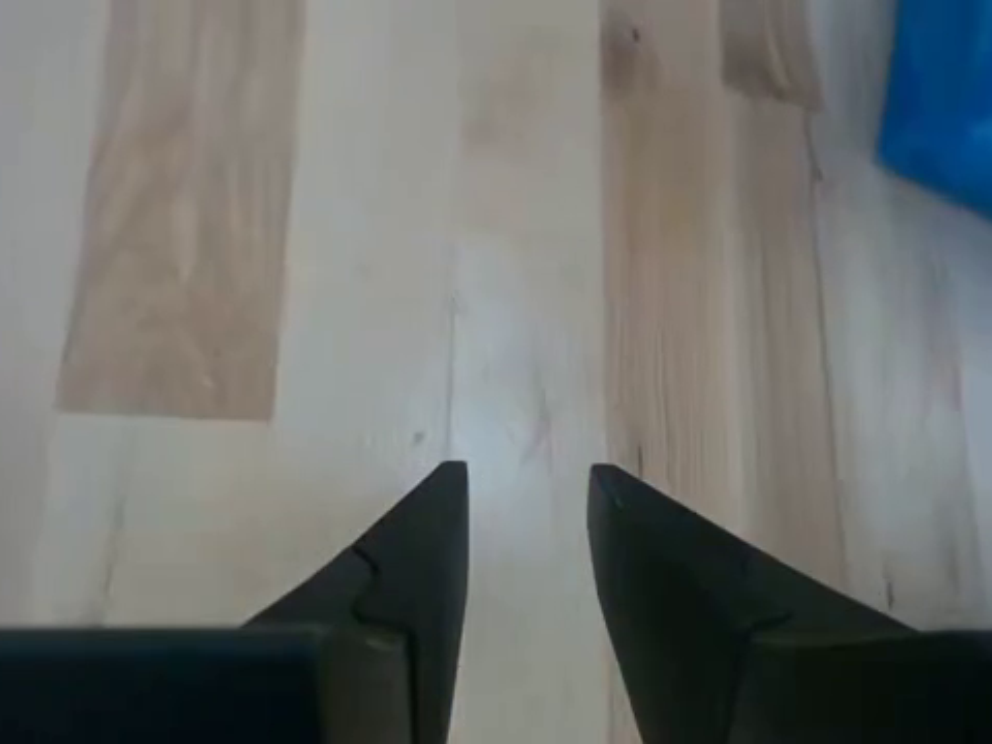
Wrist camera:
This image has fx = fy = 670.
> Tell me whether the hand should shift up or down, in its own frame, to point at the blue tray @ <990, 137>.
up
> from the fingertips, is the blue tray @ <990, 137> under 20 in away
yep
